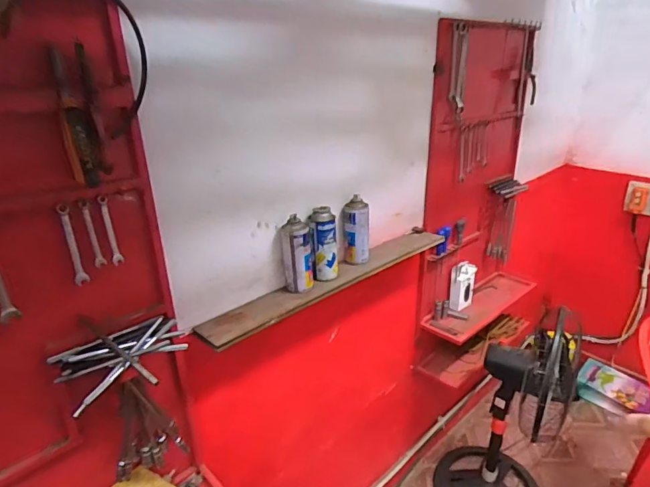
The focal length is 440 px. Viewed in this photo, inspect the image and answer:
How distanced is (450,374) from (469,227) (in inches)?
20.47

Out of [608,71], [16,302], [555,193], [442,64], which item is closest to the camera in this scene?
[16,302]

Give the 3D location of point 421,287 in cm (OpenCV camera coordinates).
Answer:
(32.3, 14.7, 148.3)

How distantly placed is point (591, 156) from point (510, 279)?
717 millimetres

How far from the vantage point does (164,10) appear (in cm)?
74.4

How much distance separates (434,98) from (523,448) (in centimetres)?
145.4

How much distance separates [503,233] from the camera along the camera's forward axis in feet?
5.541

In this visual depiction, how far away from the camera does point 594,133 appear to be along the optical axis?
6.377 feet

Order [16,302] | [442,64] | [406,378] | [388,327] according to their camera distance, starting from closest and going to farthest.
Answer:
[16,302] < [442,64] < [388,327] < [406,378]

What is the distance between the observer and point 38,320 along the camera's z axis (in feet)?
2.282

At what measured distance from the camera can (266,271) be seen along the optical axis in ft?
3.372

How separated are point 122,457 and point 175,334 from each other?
0.241 meters

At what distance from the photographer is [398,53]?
117.6 centimetres

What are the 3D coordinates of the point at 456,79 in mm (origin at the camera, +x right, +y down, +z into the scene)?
(373, -465, 1261)

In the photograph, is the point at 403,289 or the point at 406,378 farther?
the point at 406,378

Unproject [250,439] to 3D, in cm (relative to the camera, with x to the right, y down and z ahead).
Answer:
(-18.9, 49.7, 112.2)

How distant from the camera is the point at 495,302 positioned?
168.1 centimetres

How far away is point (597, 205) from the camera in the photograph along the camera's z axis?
6.688ft

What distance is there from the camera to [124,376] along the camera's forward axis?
0.709m

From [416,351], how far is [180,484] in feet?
3.094

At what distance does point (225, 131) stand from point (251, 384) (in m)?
0.589

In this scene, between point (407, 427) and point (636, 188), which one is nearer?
point (407, 427)
